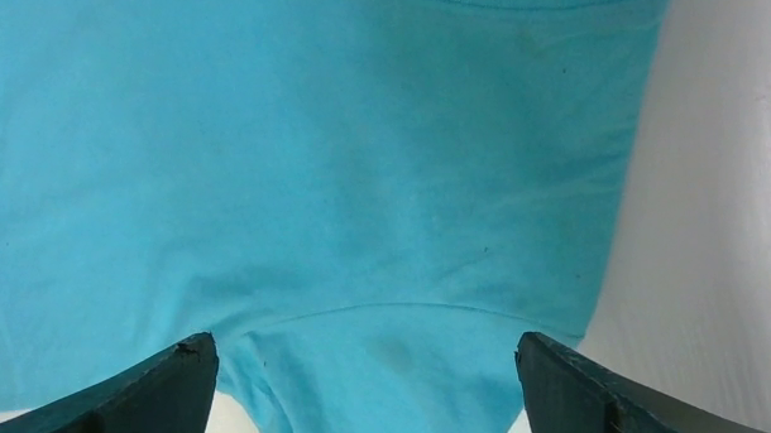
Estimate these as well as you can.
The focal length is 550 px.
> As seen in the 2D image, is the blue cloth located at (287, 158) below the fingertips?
No
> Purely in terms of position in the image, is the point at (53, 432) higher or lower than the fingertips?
Lower
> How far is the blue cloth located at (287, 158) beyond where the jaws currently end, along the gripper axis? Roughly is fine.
11 cm
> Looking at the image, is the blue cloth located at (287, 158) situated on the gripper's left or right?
Left
